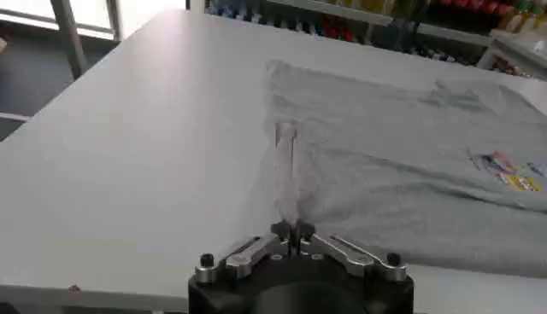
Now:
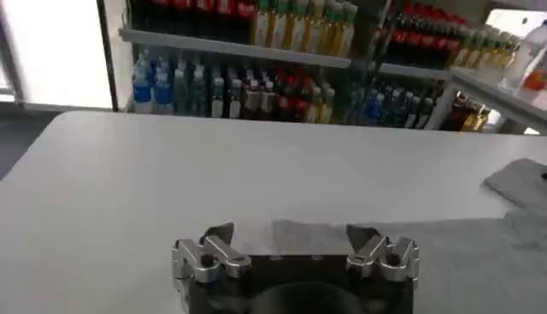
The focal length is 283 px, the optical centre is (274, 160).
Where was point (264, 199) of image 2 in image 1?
[271, 57]
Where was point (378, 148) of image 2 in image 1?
[363, 56]
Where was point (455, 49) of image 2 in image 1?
[509, 13]
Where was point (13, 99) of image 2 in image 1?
[112, 37]
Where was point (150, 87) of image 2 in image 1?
hidden
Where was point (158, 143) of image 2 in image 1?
[217, 28]
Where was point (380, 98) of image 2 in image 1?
hidden
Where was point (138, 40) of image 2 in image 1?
out of view
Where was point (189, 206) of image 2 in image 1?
[228, 51]
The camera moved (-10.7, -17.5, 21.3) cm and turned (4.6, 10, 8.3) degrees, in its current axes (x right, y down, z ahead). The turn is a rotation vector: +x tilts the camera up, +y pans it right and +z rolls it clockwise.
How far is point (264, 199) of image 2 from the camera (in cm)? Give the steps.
Match in image 1: (271, 57)
Lens distortion: small
Corrected for the turn = (271, 57) rotated by (-4.6, -10, -8.3) degrees = (209, 85)
Shift in y = 85 − 199 = -114 px
Pixels from centre = 85 − 160 = -75 px
Depth = (focal length × move down − pixels from centre × move ahead) / shift = (283 × (-17.5) − (-75) × 21.3) / (-114) = (-4952.5 − (-1597.5)) / (-114) = -3355 / (-114) = 29.4 cm
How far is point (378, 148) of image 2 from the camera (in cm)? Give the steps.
Match in image 1: (363, 56)
Lens distortion: small
Corrected for the turn = (363, 56) rotated by (-4.6, -10, -8.3) degrees = (296, 77)
Shift in x = 296 − 378 = -82 px
Pixels from centre = 296 − 274 = 22 px
Depth = (focal length × move right − pixels from centre × move ahead) / shift = (283 × (-10.7) − 22 × 21.3) / (-82) = (-3028.1 − 468.6) / (-82) = -3496.7 / (-82) = 42.6 cm
